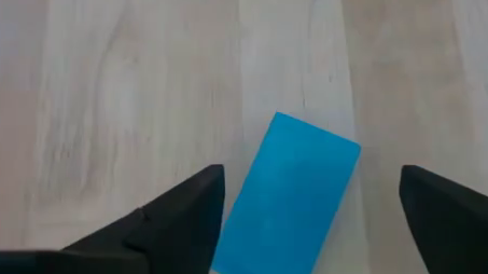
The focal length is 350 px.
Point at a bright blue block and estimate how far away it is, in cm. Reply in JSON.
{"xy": [278, 223], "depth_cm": 12.0}
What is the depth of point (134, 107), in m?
0.152
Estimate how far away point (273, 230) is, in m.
0.120
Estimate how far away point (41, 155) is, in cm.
15.0
